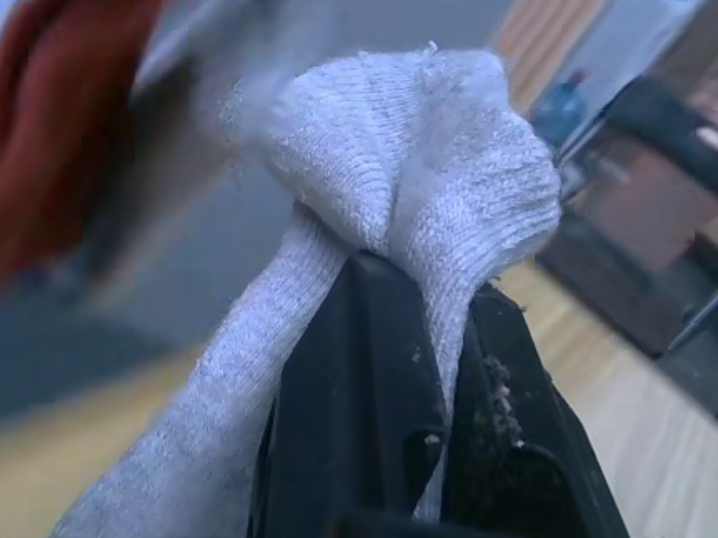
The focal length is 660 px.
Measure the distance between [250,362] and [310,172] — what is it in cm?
2.9

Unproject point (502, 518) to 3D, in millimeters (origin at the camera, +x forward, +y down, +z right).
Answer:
(65, 25, 14)

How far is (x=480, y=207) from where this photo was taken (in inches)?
3.44

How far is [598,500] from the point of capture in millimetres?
64

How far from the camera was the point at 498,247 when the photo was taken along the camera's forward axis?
3.39 inches

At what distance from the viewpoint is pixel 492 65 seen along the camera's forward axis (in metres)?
0.108

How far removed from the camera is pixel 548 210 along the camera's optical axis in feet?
0.305

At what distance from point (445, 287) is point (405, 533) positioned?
35mm

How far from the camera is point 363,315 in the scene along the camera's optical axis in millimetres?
69

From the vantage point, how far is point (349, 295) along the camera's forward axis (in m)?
0.075

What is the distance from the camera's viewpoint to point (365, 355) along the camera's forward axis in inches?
2.54

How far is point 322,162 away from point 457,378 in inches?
1.62

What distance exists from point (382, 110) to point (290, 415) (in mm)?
54

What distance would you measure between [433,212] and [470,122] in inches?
0.74

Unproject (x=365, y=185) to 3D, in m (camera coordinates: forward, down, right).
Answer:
(0.094, -0.012, 0.001)

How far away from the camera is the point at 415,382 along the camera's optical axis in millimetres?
63

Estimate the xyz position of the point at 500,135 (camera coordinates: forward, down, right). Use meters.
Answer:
(0.094, -0.019, 0.020)
